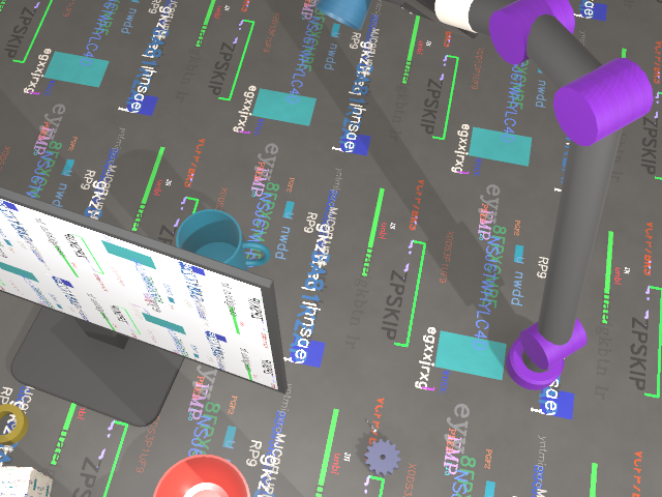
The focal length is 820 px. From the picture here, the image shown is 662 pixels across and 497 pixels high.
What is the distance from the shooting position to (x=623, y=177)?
4.189ft

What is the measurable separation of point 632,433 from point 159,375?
0.648 metres

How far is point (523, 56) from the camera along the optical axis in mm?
792

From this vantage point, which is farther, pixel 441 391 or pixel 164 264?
pixel 441 391

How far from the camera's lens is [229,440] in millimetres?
1098

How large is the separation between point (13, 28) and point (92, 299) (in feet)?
2.251

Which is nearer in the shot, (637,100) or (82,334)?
(637,100)

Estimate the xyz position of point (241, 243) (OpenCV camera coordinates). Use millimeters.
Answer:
(-121, -6, 1112)

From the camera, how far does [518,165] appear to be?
128.4 cm

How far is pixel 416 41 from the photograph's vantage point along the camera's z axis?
1383mm

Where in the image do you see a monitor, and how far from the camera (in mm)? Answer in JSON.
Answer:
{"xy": [129, 304], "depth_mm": 885}

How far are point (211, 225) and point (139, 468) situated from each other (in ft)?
1.129

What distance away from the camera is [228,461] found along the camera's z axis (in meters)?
1.041

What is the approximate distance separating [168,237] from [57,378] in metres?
0.255

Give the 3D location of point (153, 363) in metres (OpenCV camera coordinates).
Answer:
(-0.245, 0.159, 1.131)

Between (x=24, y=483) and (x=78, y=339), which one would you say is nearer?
(x=24, y=483)

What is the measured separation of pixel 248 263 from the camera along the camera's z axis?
1.176 meters

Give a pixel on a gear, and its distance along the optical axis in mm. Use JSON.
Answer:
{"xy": [380, 463], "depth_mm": 1075}

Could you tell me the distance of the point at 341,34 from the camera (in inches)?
54.63
